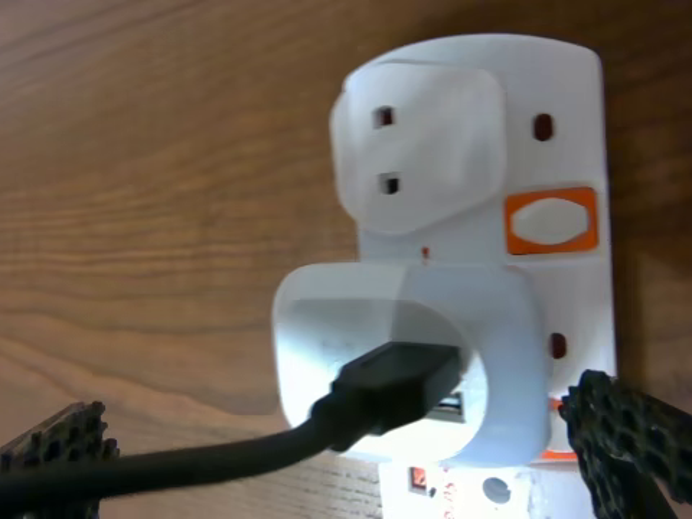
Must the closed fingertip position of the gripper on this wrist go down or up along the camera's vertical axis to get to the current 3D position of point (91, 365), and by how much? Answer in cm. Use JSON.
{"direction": "down", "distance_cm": 2.6}

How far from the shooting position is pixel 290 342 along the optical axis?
0.400 ft

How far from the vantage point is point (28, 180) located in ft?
0.87

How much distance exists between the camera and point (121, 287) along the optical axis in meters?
0.24

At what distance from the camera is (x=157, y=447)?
23.9 cm

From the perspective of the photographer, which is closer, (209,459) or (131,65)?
(209,459)

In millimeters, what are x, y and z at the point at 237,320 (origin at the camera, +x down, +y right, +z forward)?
(27, -48, 204)

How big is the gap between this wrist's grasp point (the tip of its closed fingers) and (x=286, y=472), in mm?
124

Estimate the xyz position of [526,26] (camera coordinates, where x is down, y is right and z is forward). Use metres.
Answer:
(-0.069, 0.053, 0.140)

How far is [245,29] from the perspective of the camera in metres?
0.18

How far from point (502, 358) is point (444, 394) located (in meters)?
0.02

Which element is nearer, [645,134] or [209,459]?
[209,459]

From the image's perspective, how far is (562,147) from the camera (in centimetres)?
11.8

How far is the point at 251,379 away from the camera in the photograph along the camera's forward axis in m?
0.20

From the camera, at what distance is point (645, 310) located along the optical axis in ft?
0.44

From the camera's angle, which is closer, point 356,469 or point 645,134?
point 645,134

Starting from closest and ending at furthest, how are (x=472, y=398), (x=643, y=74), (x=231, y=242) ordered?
1. (x=472, y=398)
2. (x=643, y=74)
3. (x=231, y=242)

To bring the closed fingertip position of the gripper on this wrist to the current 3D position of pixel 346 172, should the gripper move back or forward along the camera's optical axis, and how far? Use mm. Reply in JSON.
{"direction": "forward", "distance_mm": 43}

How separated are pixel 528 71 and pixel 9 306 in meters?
0.33

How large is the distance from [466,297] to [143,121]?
18.4cm

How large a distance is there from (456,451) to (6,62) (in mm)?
317

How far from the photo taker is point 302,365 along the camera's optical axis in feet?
0.40

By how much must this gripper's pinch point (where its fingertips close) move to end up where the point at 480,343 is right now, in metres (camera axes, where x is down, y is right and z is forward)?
(-0.017, 0.033, 0.003)

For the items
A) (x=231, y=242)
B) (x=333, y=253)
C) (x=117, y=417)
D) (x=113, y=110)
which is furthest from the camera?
(x=117, y=417)

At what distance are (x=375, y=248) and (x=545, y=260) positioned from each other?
0.05m

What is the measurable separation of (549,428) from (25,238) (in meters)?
0.30

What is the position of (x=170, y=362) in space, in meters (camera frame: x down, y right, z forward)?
(0.051, -0.087, 0.226)
